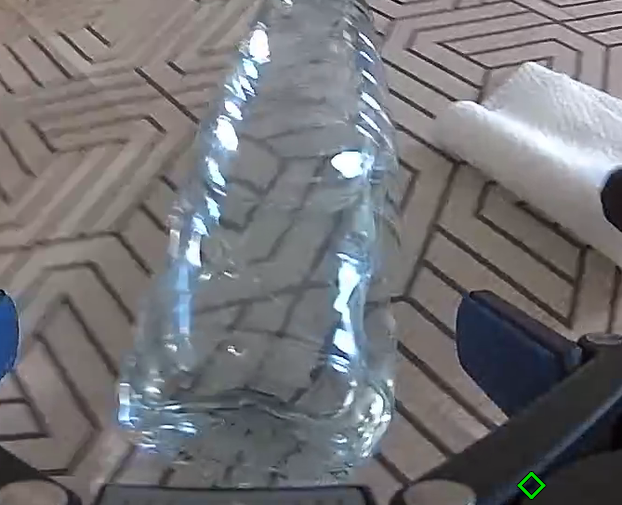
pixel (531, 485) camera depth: 7 cm
